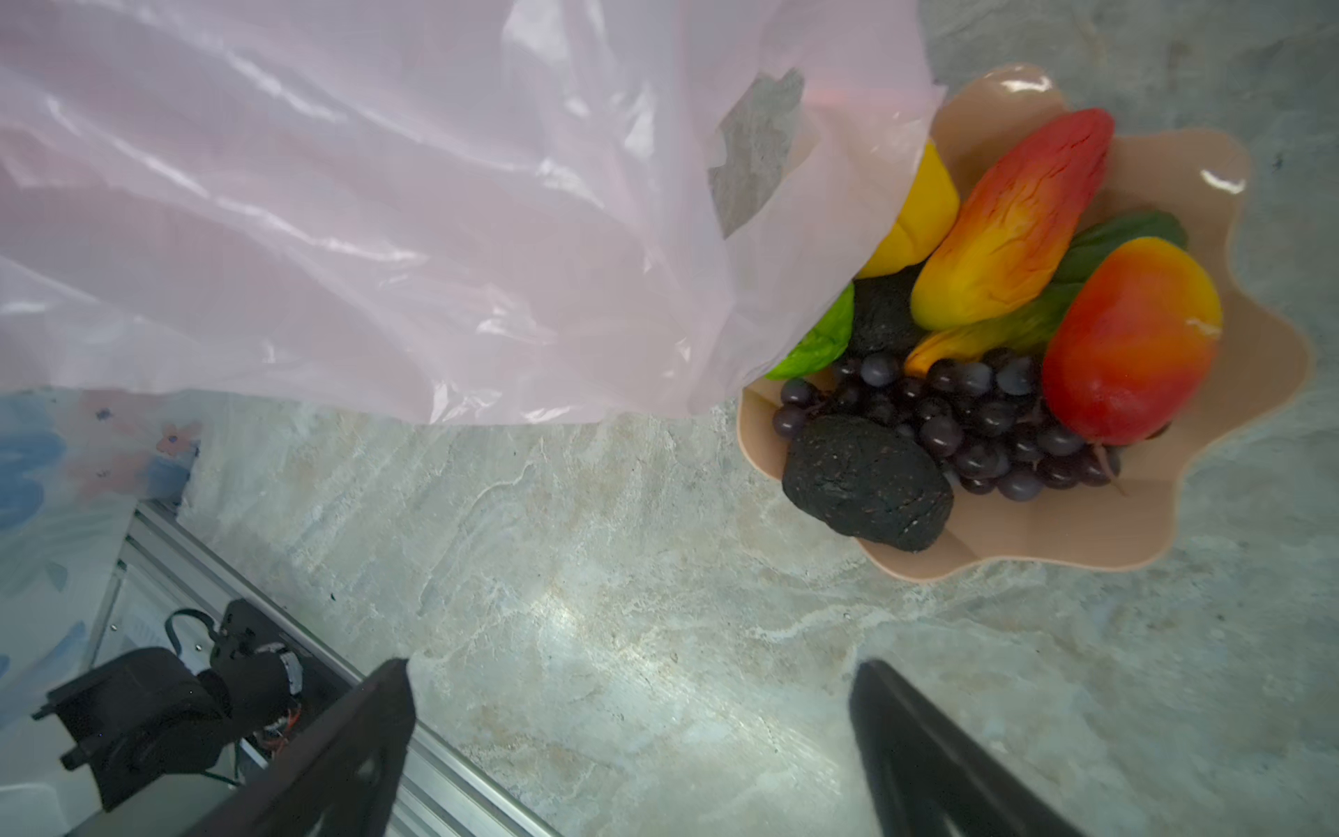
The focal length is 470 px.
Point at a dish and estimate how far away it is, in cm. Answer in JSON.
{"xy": [1014, 549], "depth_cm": 24.1}
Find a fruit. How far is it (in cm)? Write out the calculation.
Position in the image: (1014, 233)
Edges: (954, 327), (1085, 110)
Span in the image = √((1085 − 954)² + (327 − 110)²) = 253 px
Real span ≈ 11.9 cm
Distance from the camera = focal length × real span ÷ span in the image = 470 × 11.9 ÷ 253 = 22.1 cm
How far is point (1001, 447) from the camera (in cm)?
23.8
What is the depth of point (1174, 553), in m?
0.260
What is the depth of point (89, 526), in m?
0.543
